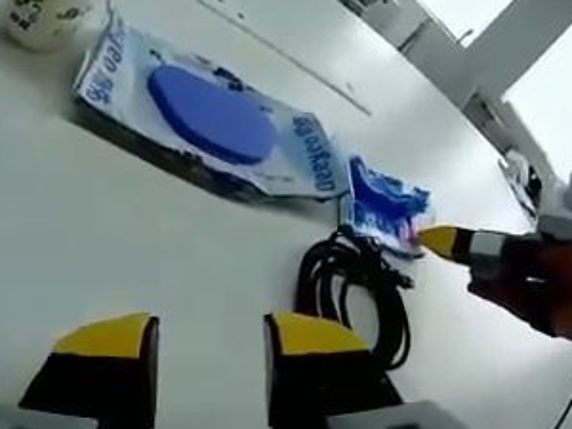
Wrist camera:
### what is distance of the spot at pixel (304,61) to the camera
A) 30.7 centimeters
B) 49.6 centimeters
B) 49.6 centimeters

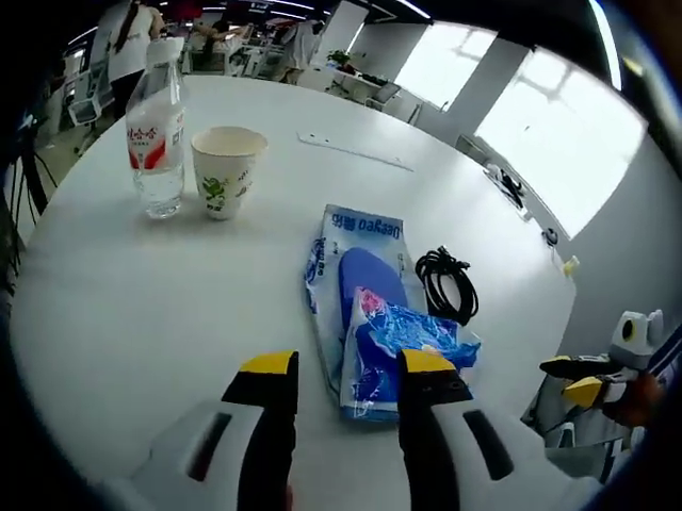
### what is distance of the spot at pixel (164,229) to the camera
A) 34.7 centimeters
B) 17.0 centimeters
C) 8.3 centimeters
B) 17.0 centimeters

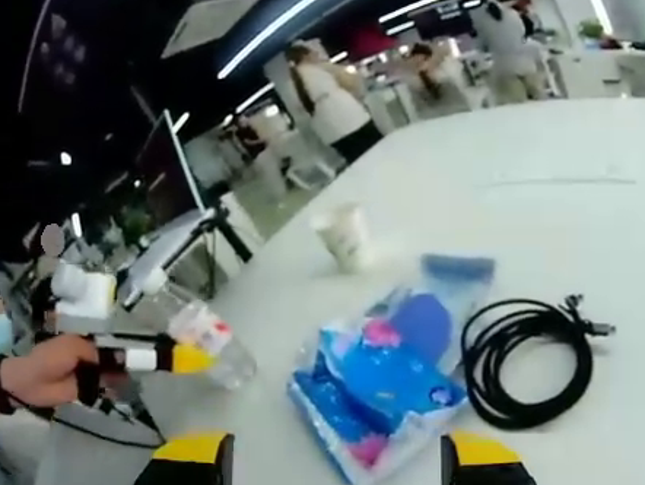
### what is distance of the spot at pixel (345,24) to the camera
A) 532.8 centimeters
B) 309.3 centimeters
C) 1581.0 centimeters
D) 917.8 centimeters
B) 309.3 centimeters

